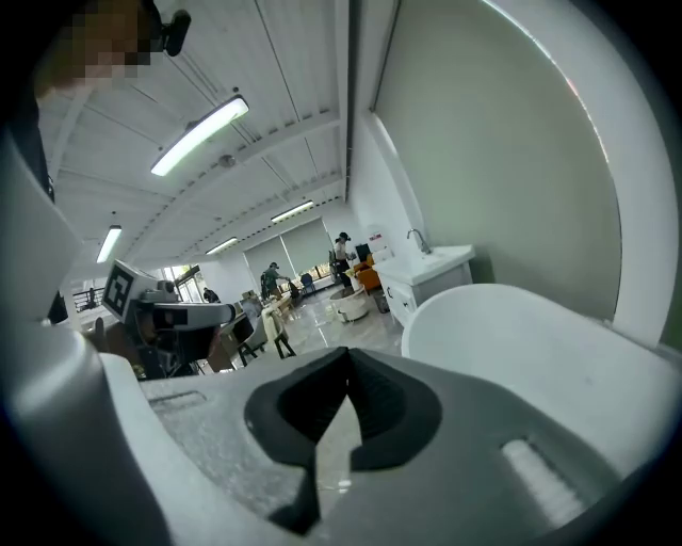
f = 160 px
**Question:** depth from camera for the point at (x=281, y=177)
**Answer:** It's about 2.95 meters away.

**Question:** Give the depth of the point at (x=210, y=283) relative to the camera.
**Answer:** The point at (x=210, y=283) sits about 4.45 meters away.

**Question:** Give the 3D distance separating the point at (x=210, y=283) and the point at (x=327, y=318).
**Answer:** approx 4.35 meters

